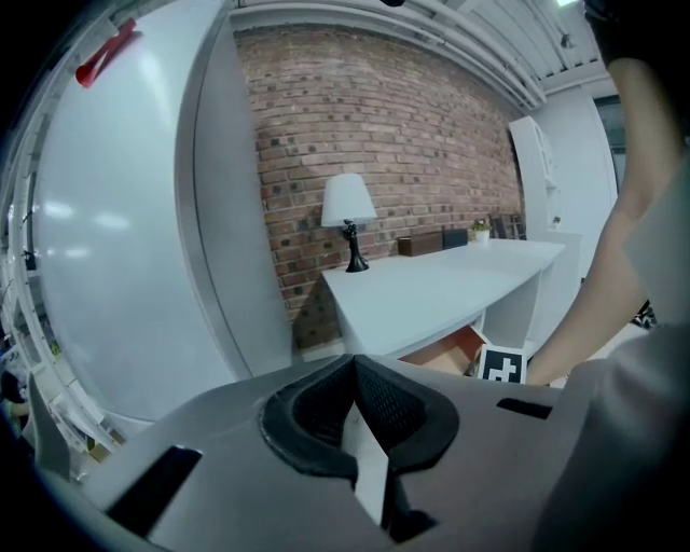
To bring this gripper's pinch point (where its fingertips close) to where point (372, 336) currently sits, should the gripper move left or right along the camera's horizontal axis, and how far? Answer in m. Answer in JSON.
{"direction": "right", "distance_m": 0.026}

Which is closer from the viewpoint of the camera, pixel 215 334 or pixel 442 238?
pixel 215 334

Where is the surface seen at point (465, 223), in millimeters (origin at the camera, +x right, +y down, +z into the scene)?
(777, -352, 934)

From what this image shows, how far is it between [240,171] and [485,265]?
754 millimetres

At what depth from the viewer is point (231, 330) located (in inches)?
7.19

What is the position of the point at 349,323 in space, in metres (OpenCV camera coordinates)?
(0.001, 0.083, 0.276)

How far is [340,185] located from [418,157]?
1.959 feet

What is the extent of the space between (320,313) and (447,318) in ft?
2.125

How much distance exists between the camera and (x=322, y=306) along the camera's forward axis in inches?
31.09

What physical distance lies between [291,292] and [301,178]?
52.0cm

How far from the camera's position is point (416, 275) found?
47.0 cm

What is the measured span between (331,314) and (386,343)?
629 millimetres

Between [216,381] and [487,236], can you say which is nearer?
[216,381]

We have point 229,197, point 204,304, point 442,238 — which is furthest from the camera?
point 442,238

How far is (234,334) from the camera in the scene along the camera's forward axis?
0.617 ft

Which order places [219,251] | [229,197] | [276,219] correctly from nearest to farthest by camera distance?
1. [219,251]
2. [229,197]
3. [276,219]

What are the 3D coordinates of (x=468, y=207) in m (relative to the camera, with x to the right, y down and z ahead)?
(0.809, -0.467, 0.917)

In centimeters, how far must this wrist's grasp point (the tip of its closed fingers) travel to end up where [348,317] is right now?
18.7

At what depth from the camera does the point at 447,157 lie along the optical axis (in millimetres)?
801

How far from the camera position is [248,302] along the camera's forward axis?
275mm

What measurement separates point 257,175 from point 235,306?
57.7 cm

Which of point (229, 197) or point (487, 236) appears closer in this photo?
point (229, 197)

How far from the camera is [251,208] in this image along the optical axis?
1.344 ft

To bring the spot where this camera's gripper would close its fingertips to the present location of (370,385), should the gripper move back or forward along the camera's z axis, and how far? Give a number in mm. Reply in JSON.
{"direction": "back", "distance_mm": 27}

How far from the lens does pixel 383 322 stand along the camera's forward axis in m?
0.259

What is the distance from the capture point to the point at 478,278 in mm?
356

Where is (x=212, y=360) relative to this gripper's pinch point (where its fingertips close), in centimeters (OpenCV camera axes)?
(-15.6, 3.9, 2.5)
